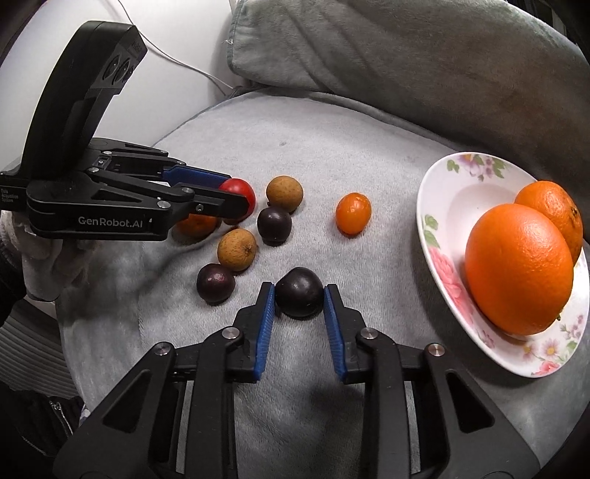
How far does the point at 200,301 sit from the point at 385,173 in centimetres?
17.4

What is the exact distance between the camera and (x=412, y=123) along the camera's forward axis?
0.225m

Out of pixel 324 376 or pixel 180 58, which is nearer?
pixel 324 376

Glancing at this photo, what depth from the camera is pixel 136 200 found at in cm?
8.5

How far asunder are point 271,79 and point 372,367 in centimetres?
38.0

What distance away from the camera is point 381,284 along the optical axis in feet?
0.409

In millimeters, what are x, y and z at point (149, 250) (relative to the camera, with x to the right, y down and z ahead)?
(-124, 15, 162)

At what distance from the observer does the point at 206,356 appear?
0.208ft

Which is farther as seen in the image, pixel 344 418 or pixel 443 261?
pixel 443 261

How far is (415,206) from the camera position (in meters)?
0.155

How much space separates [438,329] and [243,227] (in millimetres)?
148

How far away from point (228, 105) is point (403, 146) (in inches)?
11.52

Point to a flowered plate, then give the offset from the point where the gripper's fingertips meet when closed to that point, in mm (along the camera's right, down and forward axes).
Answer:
[443, 206], offset (97, -54, -1)

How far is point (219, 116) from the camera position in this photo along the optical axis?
0.311 m

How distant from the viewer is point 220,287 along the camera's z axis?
4.83 inches

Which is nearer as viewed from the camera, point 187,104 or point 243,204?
point 243,204

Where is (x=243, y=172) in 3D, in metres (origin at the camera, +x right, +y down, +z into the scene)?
(-0.051, -0.058, 0.210)

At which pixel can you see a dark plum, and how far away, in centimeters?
[299, 297], 11.1 centimeters

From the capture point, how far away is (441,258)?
0.103 m

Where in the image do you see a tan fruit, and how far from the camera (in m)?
(237, 249), 0.134 m

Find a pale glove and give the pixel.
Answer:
(41, 258)
